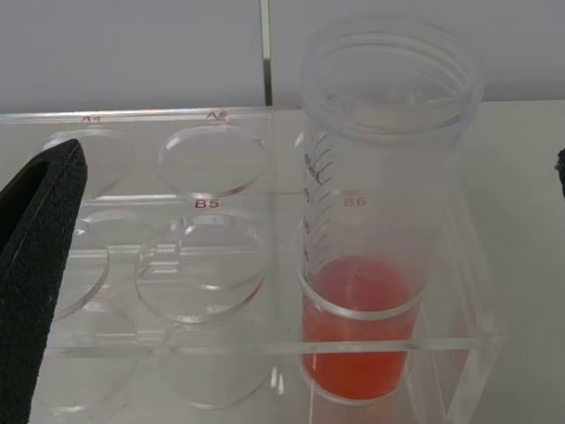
1. Which of the spot at pixel (x=295, y=137) or the spot at pixel (x=339, y=256) is the shorter distance from the camera? Tell me briefly.
The spot at pixel (x=339, y=256), I think.
2. The spot at pixel (x=545, y=422) is how far from the spot at pixel (x=207, y=390)? Tell me briefly.
Just about 111 millimeters.
3. How far is the spot at pixel (x=545, y=422) from me, looking through this camera? Tell me briefly.
Looks like 201 millimeters.
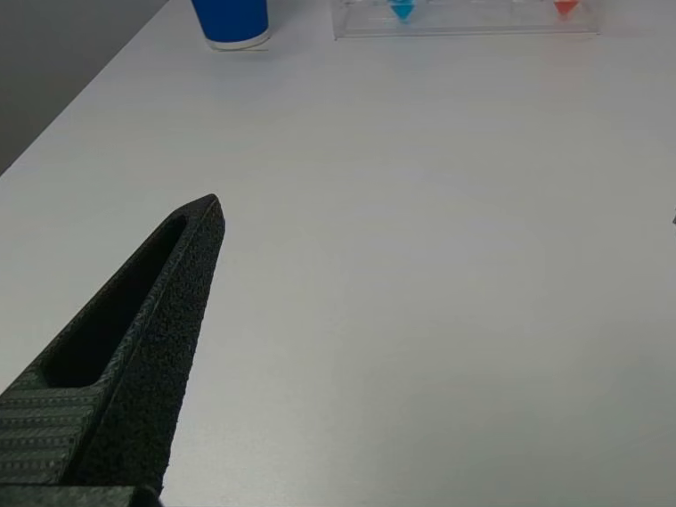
4. Which of the spot at pixel (x=539, y=285) or the spot at pixel (x=512, y=1) is the shorter distance from the camera? Tell me briefly.
The spot at pixel (x=539, y=285), I think.
5. The spot at pixel (x=365, y=164) is how far from the spot at pixel (x=574, y=263)? Tell me briefly.
Just about 149 millimeters.
6. How far is the spot at pixel (x=412, y=165) from me, looking through this camera? Tell me briefly.
Looks like 364 millimeters.
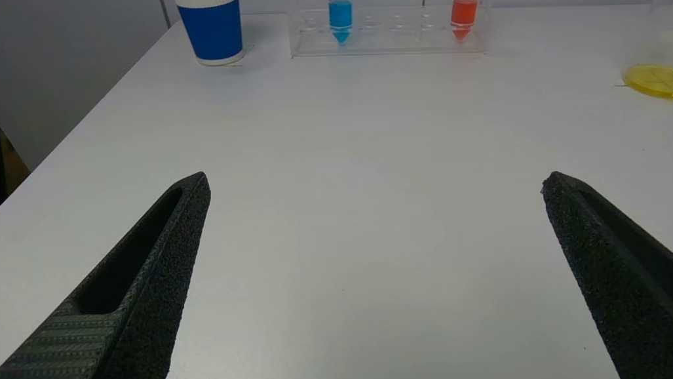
7. Which of the spot at pixel (x=329, y=141) or the spot at pixel (x=106, y=374) is the shorter distance from the camera? Tell me briefly.
The spot at pixel (x=106, y=374), I think.
8. The spot at pixel (x=111, y=106) is how far from the spot at pixel (x=73, y=212)? Tell me briefly.
Just about 176 millimeters.
9. How far is the spot at pixel (x=536, y=199) from me, looking through this camera? Tell me briefly.
Looks like 309 millimeters.
